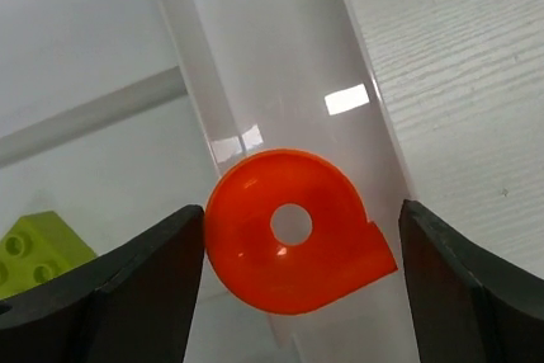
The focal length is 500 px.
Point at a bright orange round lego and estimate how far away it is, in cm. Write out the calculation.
Location: (275, 276)
Endpoints: (251, 156), (324, 305)
Span in pixels = √((324 − 251)² + (305 − 156)²) = 166 px
Actual span ≈ 4.6 cm
Depth = focal length × actual span / span in pixels = 500 × 4.6 / 166 = 13.9 cm
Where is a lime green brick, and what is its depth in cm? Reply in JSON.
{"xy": [39, 248], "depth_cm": 19.2}
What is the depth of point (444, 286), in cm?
9.8
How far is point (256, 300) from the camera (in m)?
0.14
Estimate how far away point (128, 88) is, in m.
0.20
